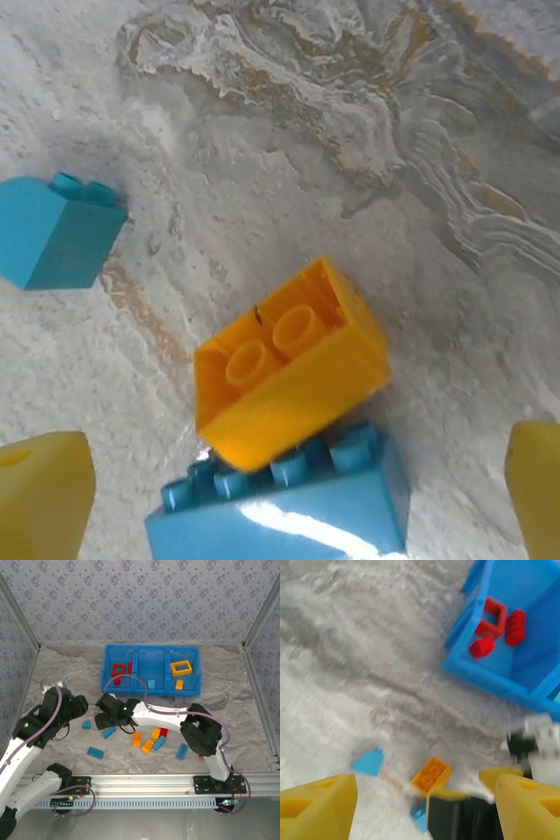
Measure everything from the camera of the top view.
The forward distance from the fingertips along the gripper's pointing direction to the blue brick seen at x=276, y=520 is 1.8 cm.
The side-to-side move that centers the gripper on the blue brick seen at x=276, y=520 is 0.5 cm left.
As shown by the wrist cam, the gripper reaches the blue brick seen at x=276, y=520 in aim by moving down.
